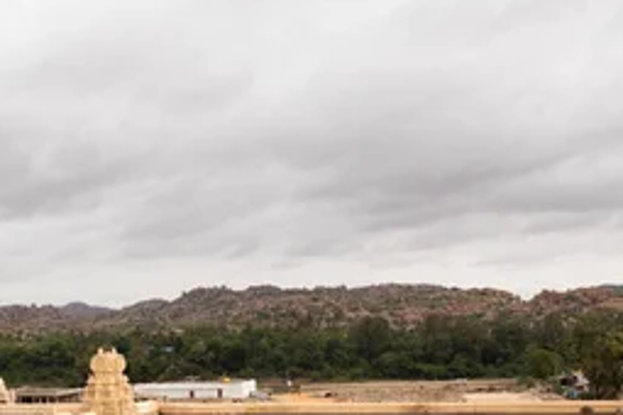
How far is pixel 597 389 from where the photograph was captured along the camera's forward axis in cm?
6586

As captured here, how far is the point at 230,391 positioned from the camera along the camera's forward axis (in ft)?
248

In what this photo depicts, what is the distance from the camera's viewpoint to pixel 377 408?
51505 millimetres

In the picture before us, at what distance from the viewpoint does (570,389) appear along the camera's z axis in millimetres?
74767

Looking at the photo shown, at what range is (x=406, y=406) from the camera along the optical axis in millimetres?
51801

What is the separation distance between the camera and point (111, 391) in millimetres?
48824

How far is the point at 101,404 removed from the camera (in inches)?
1907

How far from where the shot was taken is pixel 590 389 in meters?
69.4
